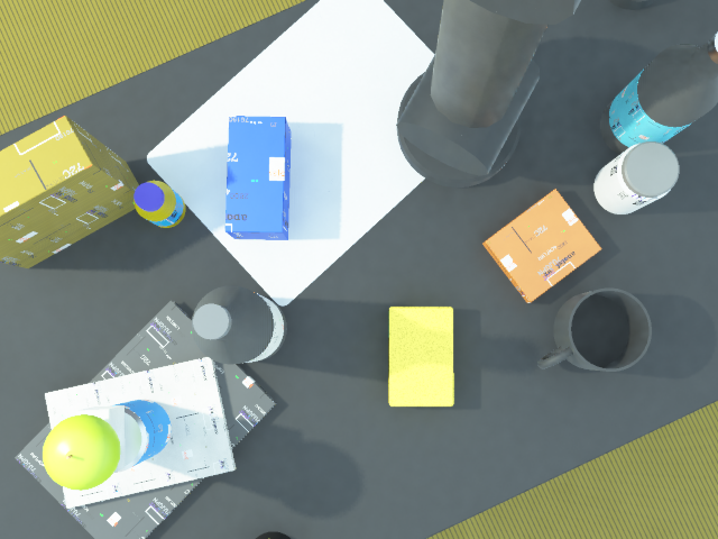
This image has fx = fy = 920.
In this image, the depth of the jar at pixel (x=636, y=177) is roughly 95.7 centimetres.
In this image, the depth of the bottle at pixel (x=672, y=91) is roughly 87.9 centimetres.
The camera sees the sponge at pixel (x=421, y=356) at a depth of 103.1 centimetres.
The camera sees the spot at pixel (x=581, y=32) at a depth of 110.0 centimetres.
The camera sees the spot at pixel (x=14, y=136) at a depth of 109.4 centimetres.
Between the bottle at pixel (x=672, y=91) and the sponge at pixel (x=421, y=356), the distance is 38.7 centimetres.
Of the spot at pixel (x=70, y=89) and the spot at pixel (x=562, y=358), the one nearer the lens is the spot at pixel (x=562, y=358).
